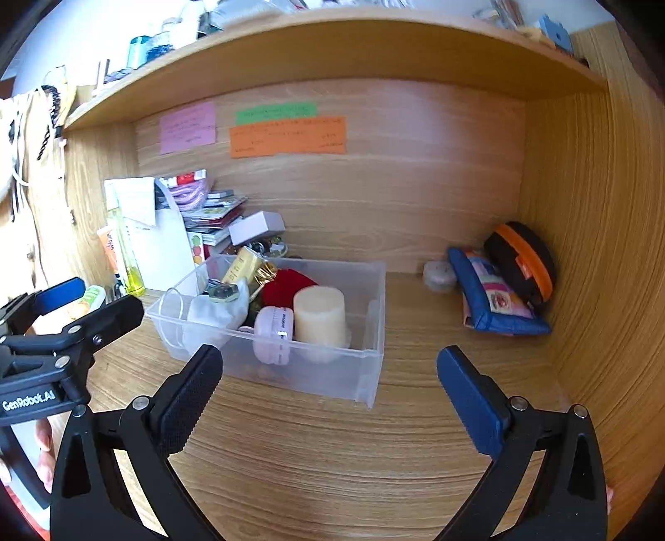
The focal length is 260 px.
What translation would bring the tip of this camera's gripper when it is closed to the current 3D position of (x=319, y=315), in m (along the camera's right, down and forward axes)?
(-0.010, 0.000, 0.121)

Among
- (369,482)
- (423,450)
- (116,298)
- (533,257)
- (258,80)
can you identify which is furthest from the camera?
(116,298)

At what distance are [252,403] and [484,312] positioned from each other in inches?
11.01

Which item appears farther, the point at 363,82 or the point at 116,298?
the point at 116,298

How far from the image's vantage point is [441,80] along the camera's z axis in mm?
283

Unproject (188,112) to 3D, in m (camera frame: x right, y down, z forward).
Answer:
(-0.271, -0.320, 0.369)

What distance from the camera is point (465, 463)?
0.158 metres

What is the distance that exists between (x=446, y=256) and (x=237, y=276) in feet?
1.167

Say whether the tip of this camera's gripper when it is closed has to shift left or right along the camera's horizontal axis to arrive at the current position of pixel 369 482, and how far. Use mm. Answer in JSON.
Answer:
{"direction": "right", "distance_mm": 32}

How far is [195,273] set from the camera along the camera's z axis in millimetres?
324

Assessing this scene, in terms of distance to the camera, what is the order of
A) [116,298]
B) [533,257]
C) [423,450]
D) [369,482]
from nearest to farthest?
[369,482] < [423,450] < [533,257] < [116,298]

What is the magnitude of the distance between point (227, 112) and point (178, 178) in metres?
0.147

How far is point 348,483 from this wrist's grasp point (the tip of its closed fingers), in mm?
133

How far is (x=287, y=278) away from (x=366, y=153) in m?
0.236

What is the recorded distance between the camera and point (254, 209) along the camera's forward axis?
0.452m

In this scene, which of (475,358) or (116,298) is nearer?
(475,358)

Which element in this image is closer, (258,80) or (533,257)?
(533,257)

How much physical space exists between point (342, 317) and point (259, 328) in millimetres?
86

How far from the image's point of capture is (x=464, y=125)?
0.321 meters

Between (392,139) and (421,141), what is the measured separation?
0.046m

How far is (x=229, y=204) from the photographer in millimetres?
388

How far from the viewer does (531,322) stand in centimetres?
25.4

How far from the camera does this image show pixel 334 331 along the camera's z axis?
0.861 ft

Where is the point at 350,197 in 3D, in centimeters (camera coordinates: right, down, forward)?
(3.7, -13.5, 41.8)

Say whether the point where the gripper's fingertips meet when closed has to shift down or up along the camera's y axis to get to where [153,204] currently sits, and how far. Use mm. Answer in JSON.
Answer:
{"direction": "up", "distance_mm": 136}

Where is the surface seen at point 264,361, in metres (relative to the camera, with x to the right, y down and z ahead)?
(-0.059, 0.079, 0.227)

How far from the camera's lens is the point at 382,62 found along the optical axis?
250 millimetres
